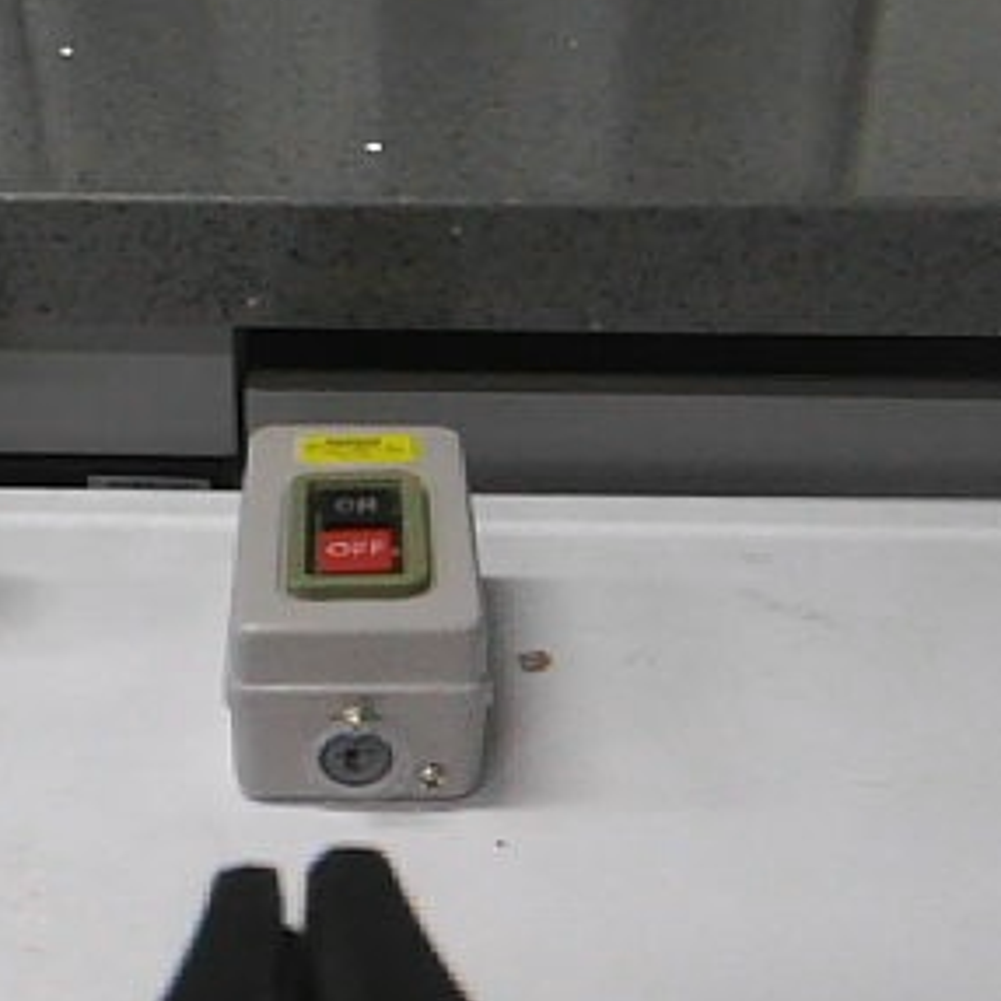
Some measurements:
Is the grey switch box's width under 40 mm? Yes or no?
no
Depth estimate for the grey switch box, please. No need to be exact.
371 mm
